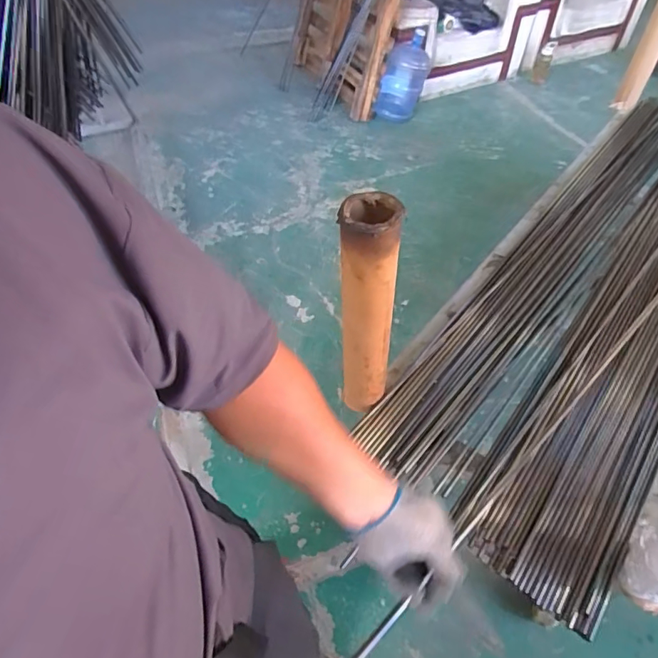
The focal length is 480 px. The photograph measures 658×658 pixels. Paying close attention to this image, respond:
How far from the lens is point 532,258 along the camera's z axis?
1.373 m

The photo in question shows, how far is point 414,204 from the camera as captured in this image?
7.984 ft

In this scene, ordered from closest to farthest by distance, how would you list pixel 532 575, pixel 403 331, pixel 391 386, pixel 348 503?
pixel 348 503
pixel 532 575
pixel 391 386
pixel 403 331

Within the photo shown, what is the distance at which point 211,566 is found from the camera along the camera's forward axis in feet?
1.247

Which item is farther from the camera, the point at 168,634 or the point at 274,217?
the point at 274,217

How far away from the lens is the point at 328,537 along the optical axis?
1.423 meters

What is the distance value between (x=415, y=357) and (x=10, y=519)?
100.9cm

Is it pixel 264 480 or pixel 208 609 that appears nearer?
pixel 208 609

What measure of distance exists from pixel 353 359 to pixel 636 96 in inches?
69.90

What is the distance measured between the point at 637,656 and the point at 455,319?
107.0cm

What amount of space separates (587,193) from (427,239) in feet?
2.672

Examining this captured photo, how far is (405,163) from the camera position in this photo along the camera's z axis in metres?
2.619

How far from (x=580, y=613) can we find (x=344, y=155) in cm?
234.6

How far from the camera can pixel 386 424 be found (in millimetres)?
1029

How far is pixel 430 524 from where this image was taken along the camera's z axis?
491mm

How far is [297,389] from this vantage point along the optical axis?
46.1 centimetres

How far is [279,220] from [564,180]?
48.55 inches

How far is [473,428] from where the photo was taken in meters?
1.061

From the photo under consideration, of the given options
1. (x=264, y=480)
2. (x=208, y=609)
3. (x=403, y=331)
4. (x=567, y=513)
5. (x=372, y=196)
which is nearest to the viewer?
(x=208, y=609)

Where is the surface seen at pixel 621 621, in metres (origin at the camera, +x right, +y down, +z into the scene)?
(0.853, 0.854, 1.377)

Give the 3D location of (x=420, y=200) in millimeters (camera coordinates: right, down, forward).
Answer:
(474, -661, 2461)

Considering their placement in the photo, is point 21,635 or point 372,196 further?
point 372,196

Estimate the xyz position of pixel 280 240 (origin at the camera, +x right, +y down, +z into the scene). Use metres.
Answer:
(-0.227, -0.416, 2.255)
